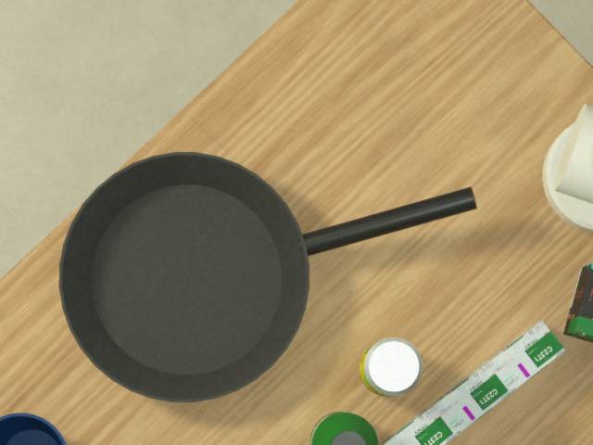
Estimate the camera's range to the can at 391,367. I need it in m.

1.66

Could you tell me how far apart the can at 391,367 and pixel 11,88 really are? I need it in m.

1.02

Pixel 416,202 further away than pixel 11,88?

No.

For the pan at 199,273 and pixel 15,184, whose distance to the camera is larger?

pixel 15,184

